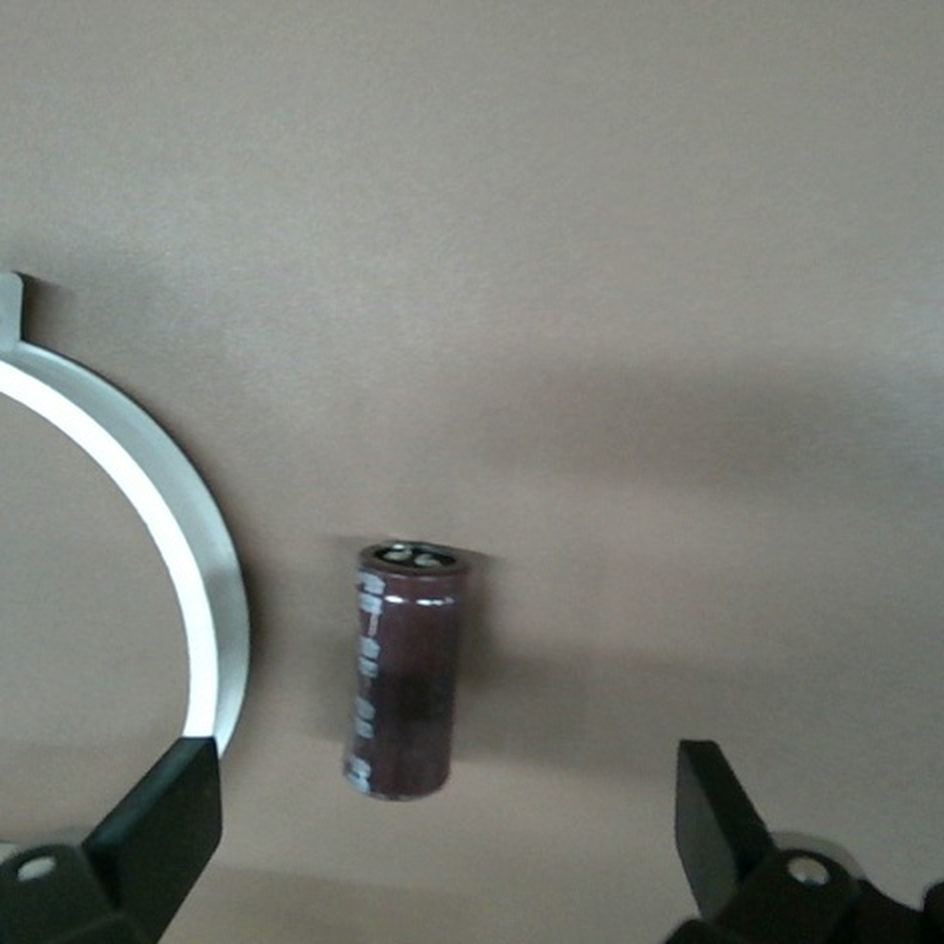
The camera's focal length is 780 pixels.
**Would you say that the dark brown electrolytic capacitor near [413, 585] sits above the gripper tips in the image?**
Yes.

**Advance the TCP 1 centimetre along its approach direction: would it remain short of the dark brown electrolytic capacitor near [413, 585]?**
Yes.

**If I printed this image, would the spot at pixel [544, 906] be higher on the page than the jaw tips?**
No.

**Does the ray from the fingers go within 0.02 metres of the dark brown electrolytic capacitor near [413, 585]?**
No.

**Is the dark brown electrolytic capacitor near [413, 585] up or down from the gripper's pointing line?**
Up.

